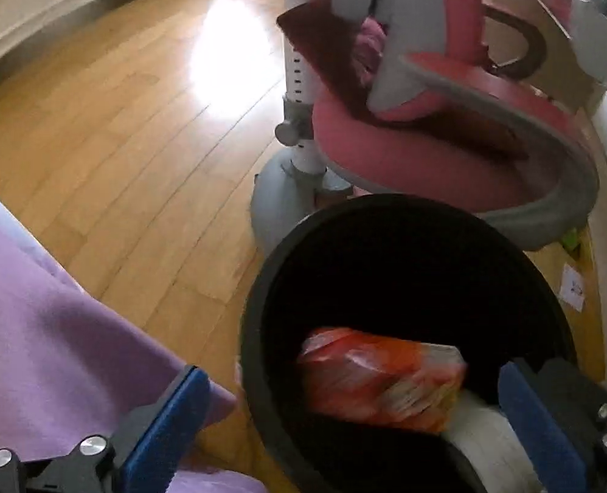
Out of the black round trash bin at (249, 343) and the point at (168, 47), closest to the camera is the black round trash bin at (249, 343).
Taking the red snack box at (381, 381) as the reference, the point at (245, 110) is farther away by 890 mm.
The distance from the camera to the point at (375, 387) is 211 mm.
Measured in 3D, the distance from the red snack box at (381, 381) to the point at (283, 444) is 70 mm.
